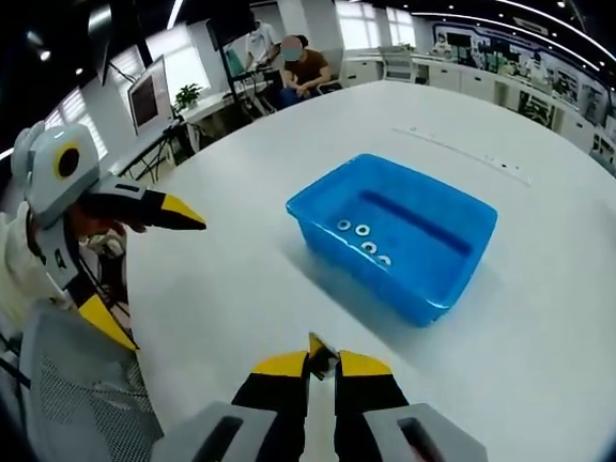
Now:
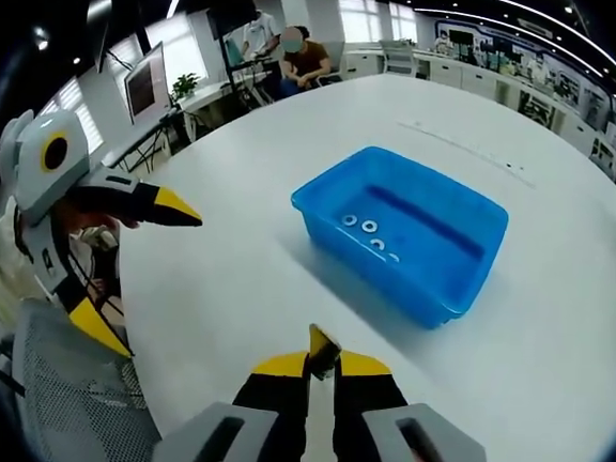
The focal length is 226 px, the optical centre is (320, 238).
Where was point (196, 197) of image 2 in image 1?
[199, 206]
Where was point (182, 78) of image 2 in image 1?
[184, 89]
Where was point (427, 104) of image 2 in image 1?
[423, 109]
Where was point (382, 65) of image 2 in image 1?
[381, 71]
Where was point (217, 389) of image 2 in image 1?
[220, 385]
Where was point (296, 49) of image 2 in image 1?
[296, 58]
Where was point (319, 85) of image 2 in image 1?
[320, 93]
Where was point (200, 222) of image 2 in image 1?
[204, 226]
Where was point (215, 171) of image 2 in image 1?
[218, 181]
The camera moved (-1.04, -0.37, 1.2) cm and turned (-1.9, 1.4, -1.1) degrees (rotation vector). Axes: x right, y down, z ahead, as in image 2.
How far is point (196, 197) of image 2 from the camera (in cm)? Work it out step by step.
Match in image 1: (199, 206)
Lens distortion: too large to triangulate
Estimated depth ≈ 32.9 cm
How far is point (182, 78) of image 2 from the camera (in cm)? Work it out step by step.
Match in image 1: (184, 89)
Lens distortion: too large to triangulate
Estimated depth ≈ 188.4 cm
